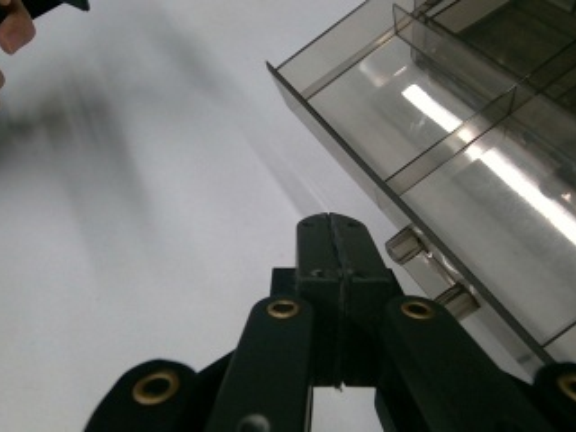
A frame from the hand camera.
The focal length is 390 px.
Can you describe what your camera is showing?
A black gripper with its jaws closed is above a pale surface, next to a clear plastic compartmented drawer or tray, with part of a hand at the upper left edge.

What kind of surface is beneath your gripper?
It is a plain, smooth, whitish-grey surface.

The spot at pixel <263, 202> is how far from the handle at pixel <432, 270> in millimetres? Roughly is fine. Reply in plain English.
Looks like 106 millimeters.

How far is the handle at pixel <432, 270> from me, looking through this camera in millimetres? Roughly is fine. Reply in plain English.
Close to 130 millimeters.

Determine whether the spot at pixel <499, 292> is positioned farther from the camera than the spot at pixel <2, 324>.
No

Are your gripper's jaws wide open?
No, they are closed.

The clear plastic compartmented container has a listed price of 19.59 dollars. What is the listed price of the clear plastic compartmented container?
19.59 dollars

